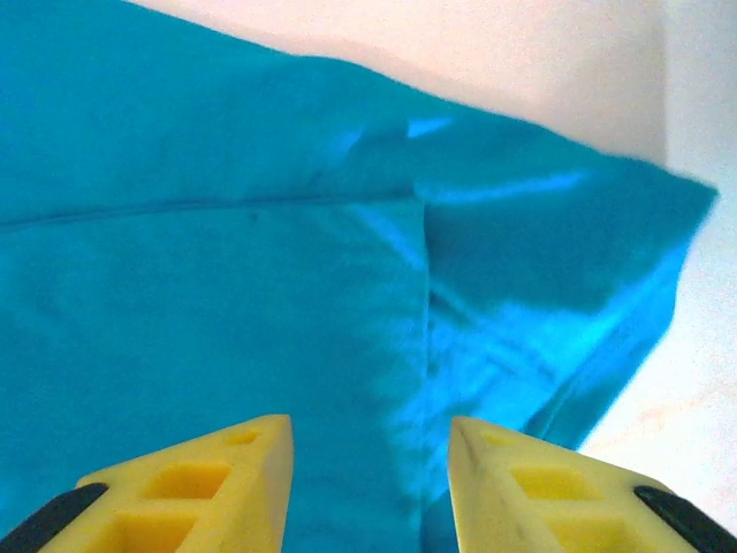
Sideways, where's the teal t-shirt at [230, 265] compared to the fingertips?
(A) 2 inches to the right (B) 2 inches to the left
(B) 2 inches to the left
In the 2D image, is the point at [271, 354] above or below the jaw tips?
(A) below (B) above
(B) above
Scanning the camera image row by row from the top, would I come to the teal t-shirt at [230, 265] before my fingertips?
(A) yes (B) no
(A) yes
